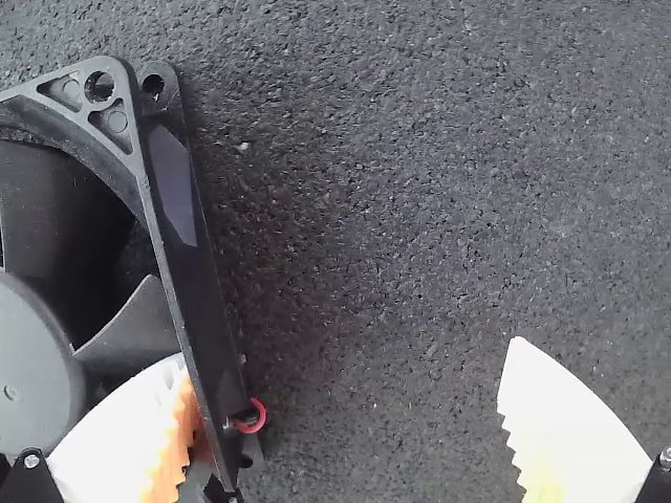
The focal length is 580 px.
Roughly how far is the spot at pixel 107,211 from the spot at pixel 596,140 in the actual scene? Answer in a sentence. Taking depth into account, the spot at pixel 107,211 and the spot at pixel 596,140 are 0.109m apart.
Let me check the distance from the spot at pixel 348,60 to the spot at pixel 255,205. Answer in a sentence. As the crow flies, the spot at pixel 348,60 to the spot at pixel 255,205 is 0.036m.
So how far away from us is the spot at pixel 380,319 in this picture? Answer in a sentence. The spot at pixel 380,319 lies at roughly 0.129m from the camera.
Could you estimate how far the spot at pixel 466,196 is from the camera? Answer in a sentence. Relative to the camera, the spot at pixel 466,196 sits at a depth of 0.121m.
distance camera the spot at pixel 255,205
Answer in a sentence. The camera is separated from the spot at pixel 255,205 by 0.121m.
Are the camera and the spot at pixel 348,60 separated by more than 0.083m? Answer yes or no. yes
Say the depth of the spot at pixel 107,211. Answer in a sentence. In camera coordinates, the spot at pixel 107,211 has a depth of 0.115m.
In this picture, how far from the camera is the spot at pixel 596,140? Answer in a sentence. Along the camera's viewing axis, the spot at pixel 596,140 is 0.117m out.
